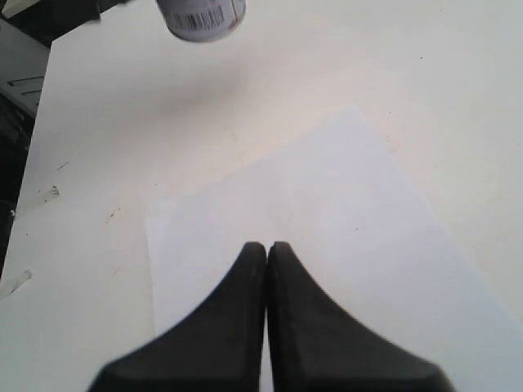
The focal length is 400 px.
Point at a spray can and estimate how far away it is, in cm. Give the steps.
Location: (197, 20)
Endpoints: (165, 21), (240, 21)
Apparent span = 240 - 165 = 75 px
Physical span ≈ 6.4 cm
Distance from the camera = focal length · physical span / apparent span = 400 · 6.4 / 75 = 34.1 cm
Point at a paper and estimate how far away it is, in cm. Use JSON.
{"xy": [333, 195], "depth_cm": 31.7}
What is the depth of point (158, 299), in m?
0.33
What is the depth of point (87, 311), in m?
0.35
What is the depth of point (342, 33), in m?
0.44
